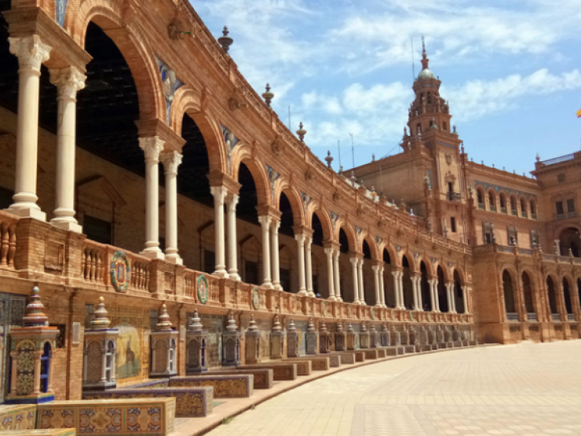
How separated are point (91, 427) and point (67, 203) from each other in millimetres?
3517

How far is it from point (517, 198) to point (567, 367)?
46.5 meters

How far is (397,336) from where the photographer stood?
110 feet

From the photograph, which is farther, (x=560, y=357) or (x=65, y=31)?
(x=560, y=357)

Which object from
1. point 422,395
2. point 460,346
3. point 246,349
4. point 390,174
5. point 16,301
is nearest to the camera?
point 16,301

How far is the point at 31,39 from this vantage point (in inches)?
347

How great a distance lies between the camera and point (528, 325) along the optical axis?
49325 mm

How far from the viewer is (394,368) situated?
68.7ft

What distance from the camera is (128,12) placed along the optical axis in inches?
460

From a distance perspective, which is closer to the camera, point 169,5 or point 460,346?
point 169,5

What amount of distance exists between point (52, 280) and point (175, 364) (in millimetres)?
4269

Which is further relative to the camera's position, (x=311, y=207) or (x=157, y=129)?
(x=311, y=207)

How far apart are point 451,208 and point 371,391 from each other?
43.1 m

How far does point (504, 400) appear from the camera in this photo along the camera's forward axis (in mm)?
11571

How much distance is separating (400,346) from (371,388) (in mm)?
16850

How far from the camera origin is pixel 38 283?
803 centimetres

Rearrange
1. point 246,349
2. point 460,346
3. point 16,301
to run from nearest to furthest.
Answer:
point 16,301
point 246,349
point 460,346

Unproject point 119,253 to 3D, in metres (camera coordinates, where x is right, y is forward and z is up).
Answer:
(-2.89, 10.56, -0.60)

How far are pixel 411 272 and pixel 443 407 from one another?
28918 mm

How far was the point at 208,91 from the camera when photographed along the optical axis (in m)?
15.8

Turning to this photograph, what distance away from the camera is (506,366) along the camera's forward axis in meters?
21.5

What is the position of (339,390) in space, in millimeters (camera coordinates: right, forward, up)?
(1122, 14107, -3928)

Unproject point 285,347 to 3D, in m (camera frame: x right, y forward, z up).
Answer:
(-0.16, 20.12, -4.21)
